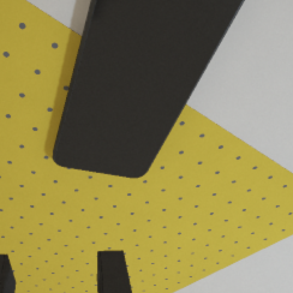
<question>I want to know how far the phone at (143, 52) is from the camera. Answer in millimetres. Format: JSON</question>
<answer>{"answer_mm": 186}</answer>
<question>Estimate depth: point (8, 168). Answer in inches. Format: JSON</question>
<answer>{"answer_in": 9.5}</answer>
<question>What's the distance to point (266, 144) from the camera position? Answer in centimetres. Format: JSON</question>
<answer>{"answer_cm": 26.1}</answer>
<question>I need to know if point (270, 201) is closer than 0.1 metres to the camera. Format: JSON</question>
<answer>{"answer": false}</answer>
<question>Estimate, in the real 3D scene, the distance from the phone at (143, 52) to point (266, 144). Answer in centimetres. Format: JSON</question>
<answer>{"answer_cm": 12.2}</answer>
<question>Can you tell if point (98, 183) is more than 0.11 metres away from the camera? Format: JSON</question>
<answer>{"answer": true}</answer>
